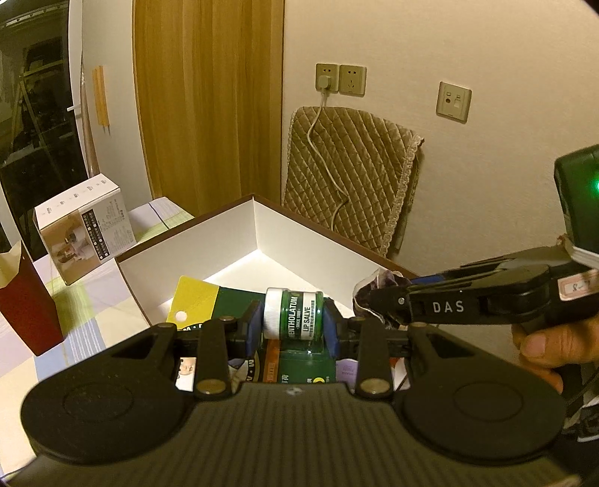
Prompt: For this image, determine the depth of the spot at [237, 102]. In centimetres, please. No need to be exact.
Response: 77

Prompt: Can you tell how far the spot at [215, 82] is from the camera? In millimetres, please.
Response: 674

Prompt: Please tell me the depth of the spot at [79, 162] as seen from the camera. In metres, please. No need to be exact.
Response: 1.35

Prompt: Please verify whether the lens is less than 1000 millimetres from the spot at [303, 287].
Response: yes

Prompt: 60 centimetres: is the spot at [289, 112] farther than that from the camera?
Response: yes

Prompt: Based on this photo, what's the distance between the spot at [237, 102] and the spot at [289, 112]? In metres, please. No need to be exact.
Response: 0.22

